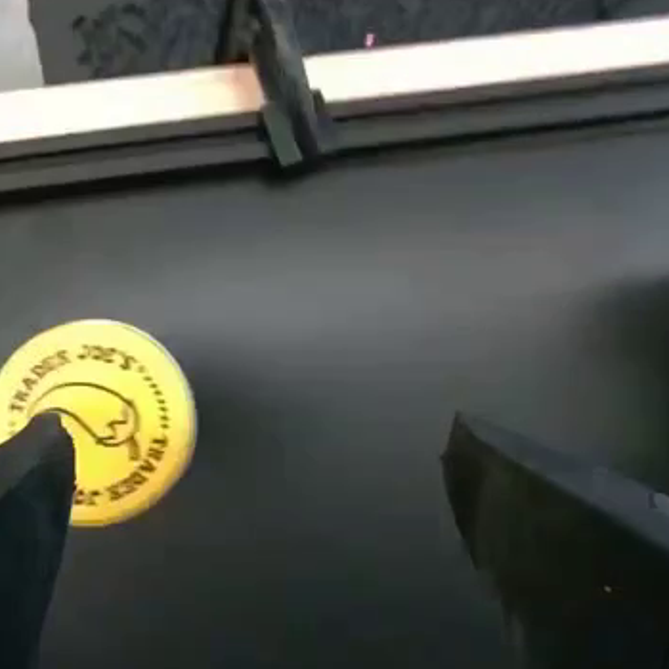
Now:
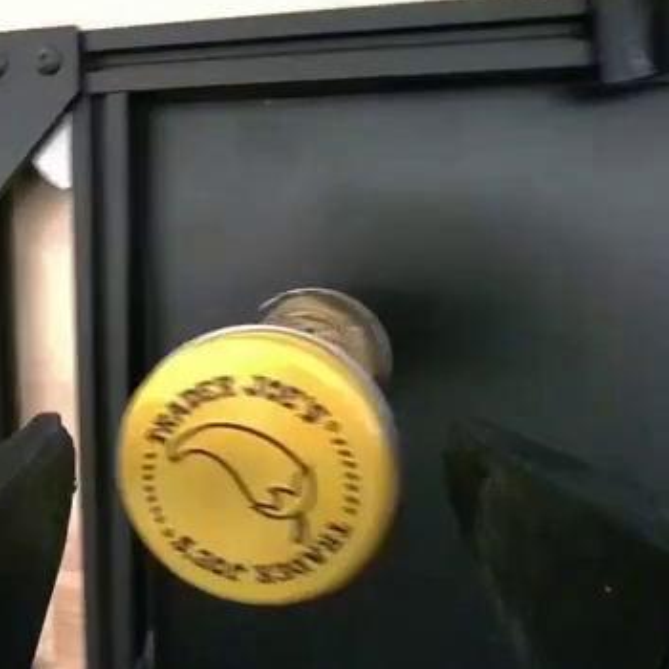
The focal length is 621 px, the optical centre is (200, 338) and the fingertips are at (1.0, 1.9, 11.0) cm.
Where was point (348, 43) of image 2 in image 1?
[103, 154]
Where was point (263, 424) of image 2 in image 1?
[93, 377]
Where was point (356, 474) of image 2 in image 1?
[163, 399]
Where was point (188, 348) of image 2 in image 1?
[28, 342]
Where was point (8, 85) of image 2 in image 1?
out of view
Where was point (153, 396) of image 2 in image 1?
[9, 377]
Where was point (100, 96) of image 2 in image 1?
out of view
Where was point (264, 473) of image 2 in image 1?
[101, 413]
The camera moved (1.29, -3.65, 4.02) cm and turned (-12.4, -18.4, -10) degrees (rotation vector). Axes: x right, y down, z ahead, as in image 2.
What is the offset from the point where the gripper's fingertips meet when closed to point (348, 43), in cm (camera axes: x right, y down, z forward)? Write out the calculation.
In image 1: (103, 154)
Lens distortion: small
Corrected for the turn = (103, 154) rotated by (12.4, 18.4, 10) degrees = (354, -6)
Shift in y = -6 - 43 = -49 px
Pixels from centre = -6 - 338 = -344 px
Depth = (focal length · move down - pixels from centre · move ahead) / shift = (621 · (-3.65) - (-344) · 4.02) / (-49) = (-2266.65 - (-1382.88)) / (-49) = -883.77 / (-49) = 18.0 cm
Right of the camera = (x - centre x) · depth / focal length = (348 - 200) · 18.0 / 621 = 4.3 cm
Down from the camera = (y - centre y) · depth / focal length = (43 - 338) · 18.0 / 621 = -8.6 cm
From the fingertips = (right, down, depth) - fingertips = (4.3, -8.6, 18.0) - (1.0, 1.9, 11.0) = (3.3, -10.5, 7.0) cm
If I closed now, would that point be between the fingertips? no
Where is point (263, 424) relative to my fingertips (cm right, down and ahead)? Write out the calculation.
In image 1: (93, 377)
Lens distortion: small
Corrected for the turn = (93, 377) rotated by (12.4, 18.4, 10) degrees = (301, 240)
Shift in y = 240 - 424 = -184 px
Pixels from centre = 240 - 338 = -98 px
Depth = (focal length · move down - pixels from centre · move ahead) / shift = (621 · (-3.65) - (-98) · 4.02) / (-184) = (-2266.65 - (-393.96)) / (-184) = -1872.69 / (-184) = 10.2 cm
Right of the camera = (x - centre x) · depth / focal length = (263 - 200) · 10.2 / 621 = 1.0 cm
Down from the camera = (y - centre y) · depth / focal length = (424 - 338) · 10.2 / 621 = 1.4 cm
From the fingertips = (right, down, depth) - fingertips = (1.0, 1.4, 10.2) - (1.0, 1.9, 11.0) = (0.0, -0.5, -0.8) cm
If I closed now, would that point be between the fingertips? yes
